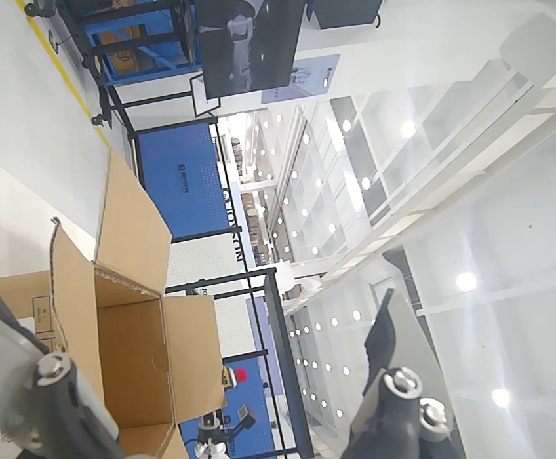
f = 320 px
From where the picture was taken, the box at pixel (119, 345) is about fifty centimetres away.
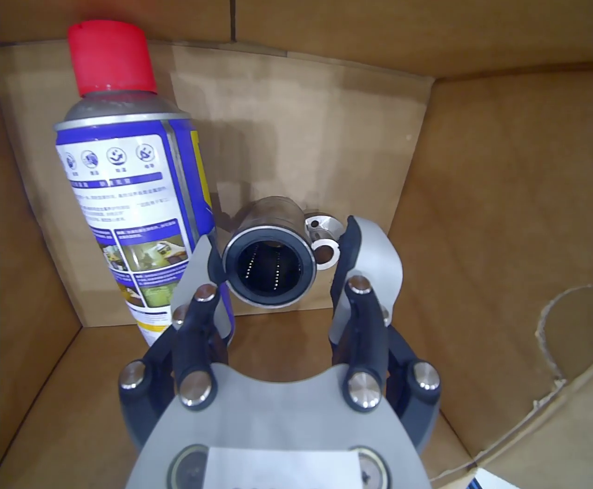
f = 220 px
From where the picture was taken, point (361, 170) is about seventeen centimetres away.
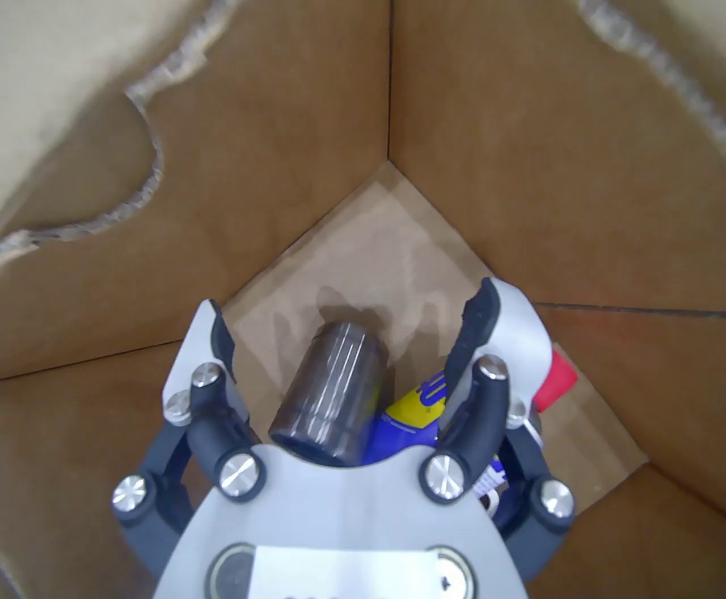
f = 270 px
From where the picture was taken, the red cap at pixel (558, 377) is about fourteen centimetres away.
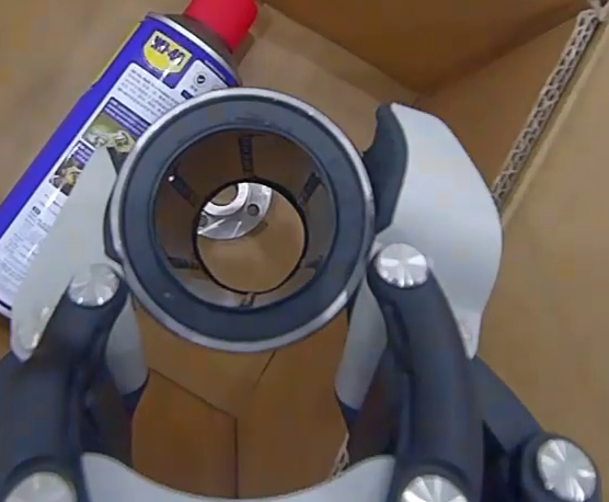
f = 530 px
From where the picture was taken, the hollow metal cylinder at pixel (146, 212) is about ten centimetres away.
